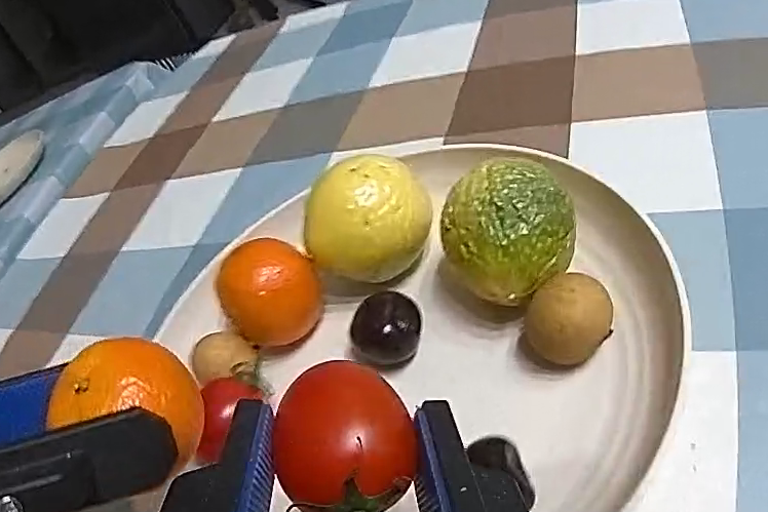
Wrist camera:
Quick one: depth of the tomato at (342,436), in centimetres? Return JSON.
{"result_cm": 10.8}
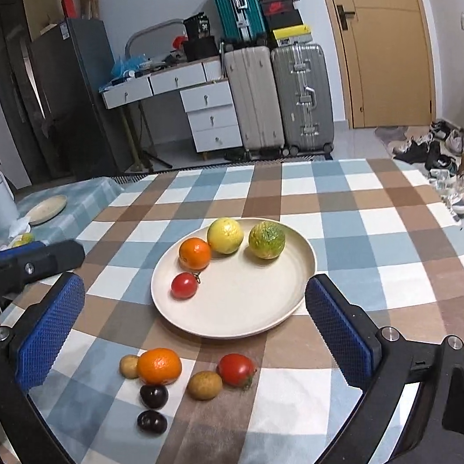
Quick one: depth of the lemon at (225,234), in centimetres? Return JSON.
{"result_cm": 34.3}
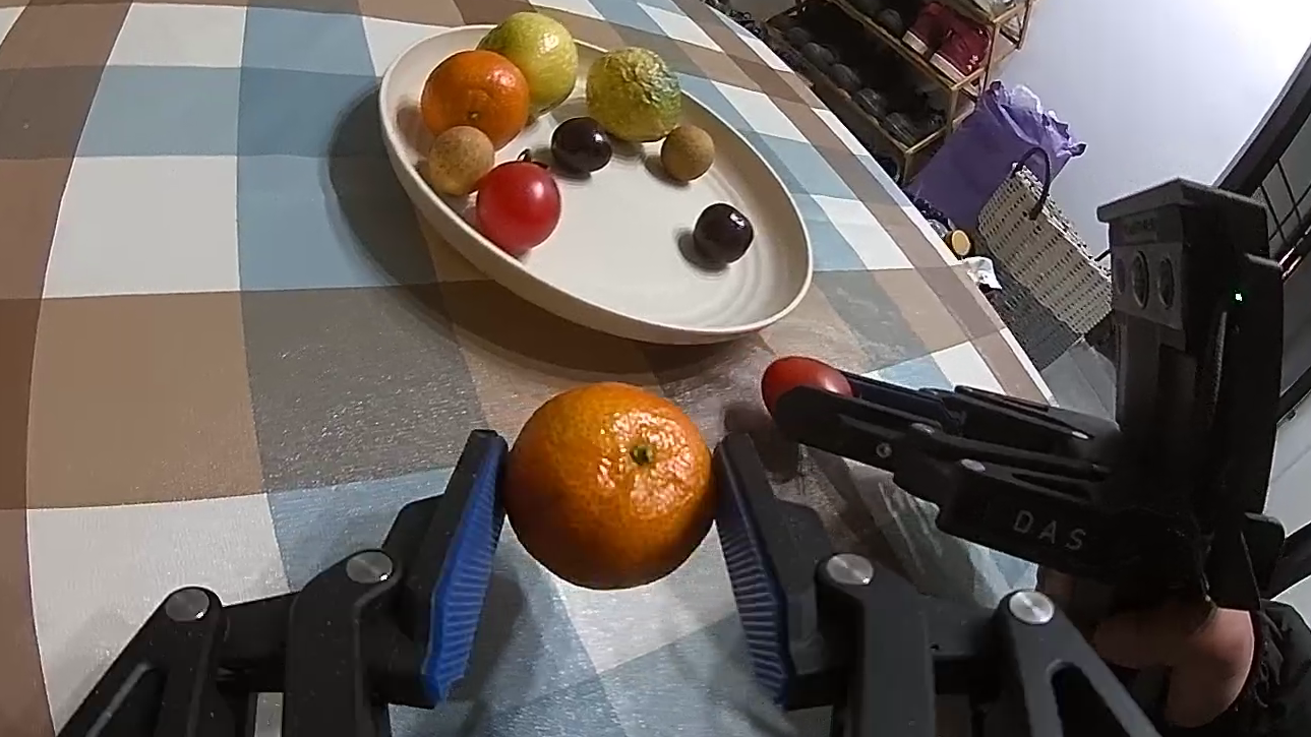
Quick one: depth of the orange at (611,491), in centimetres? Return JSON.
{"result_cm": 10.3}
